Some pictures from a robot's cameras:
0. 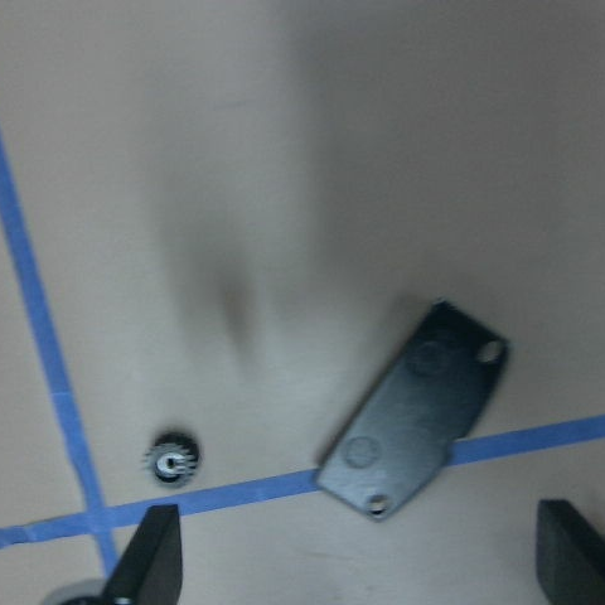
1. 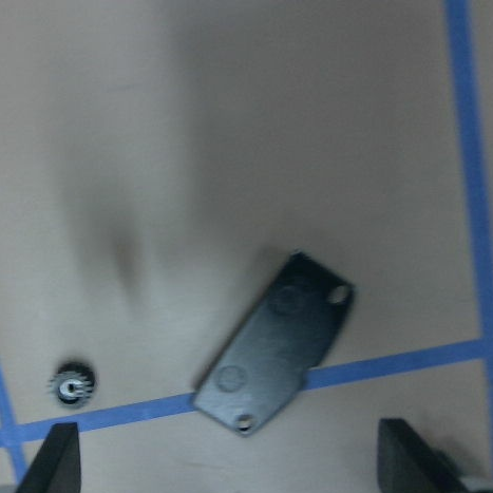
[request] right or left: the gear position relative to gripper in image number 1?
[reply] left
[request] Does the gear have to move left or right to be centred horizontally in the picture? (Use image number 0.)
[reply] right
